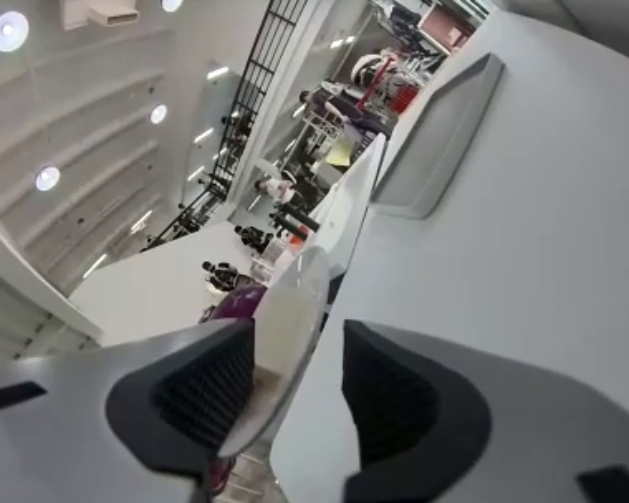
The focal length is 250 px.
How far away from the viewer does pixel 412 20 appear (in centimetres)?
271.7

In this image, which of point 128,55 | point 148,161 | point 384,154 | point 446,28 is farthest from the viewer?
point 148,161

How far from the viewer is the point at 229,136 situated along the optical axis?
20.452 ft

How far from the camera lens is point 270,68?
4913mm

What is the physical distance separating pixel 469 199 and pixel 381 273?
8.07 inches

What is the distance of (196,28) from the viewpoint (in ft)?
12.810

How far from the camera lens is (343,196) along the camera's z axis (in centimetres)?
114.2

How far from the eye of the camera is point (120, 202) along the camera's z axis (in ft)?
17.911

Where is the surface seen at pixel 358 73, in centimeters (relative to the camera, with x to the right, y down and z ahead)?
(38.8, -143.8, 171.5)

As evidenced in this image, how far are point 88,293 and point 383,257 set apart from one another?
17.843 feet

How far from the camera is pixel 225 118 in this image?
5874mm

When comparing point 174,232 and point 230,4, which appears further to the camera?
point 174,232

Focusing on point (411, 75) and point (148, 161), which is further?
point (148, 161)

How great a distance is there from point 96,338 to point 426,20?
703.6cm

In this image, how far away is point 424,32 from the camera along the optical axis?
8.145ft

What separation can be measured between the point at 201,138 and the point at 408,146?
22.977ft

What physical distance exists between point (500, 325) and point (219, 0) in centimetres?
682.0

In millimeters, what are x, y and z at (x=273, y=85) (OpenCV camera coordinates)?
(-939, -3918, 5037)

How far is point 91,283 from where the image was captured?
3.846 m

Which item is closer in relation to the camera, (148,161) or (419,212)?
(419,212)

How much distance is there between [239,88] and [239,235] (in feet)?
12.466

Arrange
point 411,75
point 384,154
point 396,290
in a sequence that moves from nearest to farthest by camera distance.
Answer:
point 396,290 < point 384,154 < point 411,75

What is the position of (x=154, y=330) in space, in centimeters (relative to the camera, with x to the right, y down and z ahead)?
(-281.9, 152.2, 405.3)
